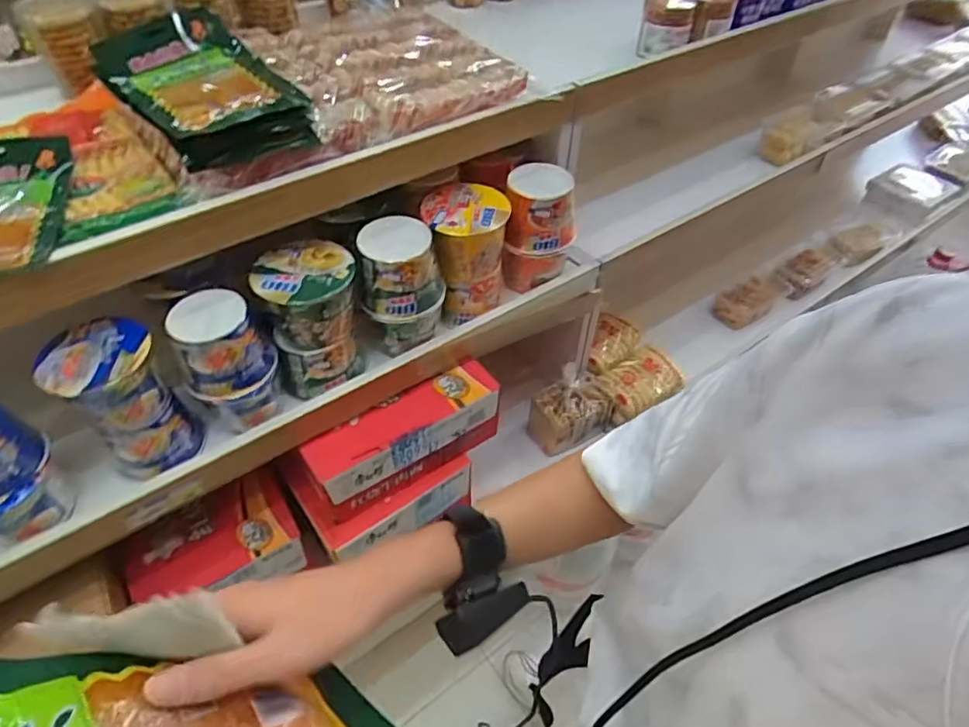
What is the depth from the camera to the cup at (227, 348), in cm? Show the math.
Edges: (194, 292), (243, 390)
Real size parallel to the image plane ≈ 15.6 cm
Size in the image = √((243 − 194)² + (390 − 292)²) = 110 px
Focal length ≈ 580 px
Distance from the camera = focal length × real size ÷ size in the image = 580 × 15.6 ÷ 110 = 82.3 cm
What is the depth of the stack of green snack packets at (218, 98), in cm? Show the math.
Edges: (92, 46), (317, 141)
Real size parallel to the image plane ≈ 35.2 cm
Size in the image = √((317 − 92)² + (141 − 46)²) = 244 px
Distance from the camera = focal length × real size ÷ size in the image = 580 × 35.2 ÷ 244 = 83.7 cm
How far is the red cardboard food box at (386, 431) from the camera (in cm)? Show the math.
Edges: (312, 489), (499, 384)
Real size parallel to the image plane ≈ 37.7 cm
Size in the image = √((499 − 312)² + (489 − 384)²) = 214 px
Distance from the camera = focal length × real size ÷ size in the image = 580 × 37.7 ÷ 214 = 102.2 cm
